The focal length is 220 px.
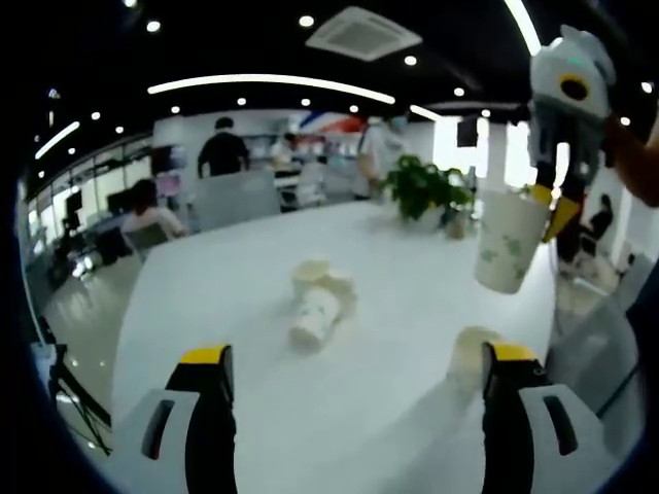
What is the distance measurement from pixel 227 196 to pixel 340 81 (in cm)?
405.4

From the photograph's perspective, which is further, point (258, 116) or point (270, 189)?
point (258, 116)

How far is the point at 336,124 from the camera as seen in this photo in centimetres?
505.2

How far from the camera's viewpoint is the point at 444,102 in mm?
3806

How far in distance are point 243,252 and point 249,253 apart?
1.09 inches

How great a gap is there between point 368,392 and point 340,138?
5.530 metres

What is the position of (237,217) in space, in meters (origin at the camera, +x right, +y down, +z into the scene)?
(-0.586, -0.181, 0.998)

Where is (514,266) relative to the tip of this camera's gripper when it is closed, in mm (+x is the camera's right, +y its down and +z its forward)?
(136, -40, 21)

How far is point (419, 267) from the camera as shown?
22.83 inches

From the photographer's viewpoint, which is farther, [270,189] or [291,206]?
[291,206]

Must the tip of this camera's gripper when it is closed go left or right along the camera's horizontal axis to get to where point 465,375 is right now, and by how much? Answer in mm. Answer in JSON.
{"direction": "right", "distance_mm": 126}

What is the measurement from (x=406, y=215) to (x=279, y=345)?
0.682 meters

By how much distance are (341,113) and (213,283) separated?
5.991 metres

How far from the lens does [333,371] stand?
282mm

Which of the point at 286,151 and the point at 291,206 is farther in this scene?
the point at 286,151

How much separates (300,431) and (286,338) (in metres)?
0.172

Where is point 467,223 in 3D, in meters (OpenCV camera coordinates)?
(0.458, -0.116, 0.783)

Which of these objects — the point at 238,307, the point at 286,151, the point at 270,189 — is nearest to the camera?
the point at 238,307

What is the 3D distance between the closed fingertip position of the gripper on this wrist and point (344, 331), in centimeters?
25.1

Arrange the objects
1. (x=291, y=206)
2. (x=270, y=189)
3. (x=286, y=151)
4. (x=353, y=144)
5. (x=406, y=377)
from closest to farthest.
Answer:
(x=406, y=377) < (x=270, y=189) < (x=291, y=206) < (x=286, y=151) < (x=353, y=144)

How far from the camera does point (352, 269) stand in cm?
56.8

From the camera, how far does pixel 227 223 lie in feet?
3.168

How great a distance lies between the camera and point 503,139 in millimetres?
3772

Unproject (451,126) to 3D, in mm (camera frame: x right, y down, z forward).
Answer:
(2614, -3362, 4679)

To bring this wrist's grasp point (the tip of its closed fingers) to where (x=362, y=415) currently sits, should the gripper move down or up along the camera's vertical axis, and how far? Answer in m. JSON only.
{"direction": "down", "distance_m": 0.148}

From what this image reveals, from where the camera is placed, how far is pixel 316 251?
67.1 centimetres

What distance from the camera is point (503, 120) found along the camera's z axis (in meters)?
3.579
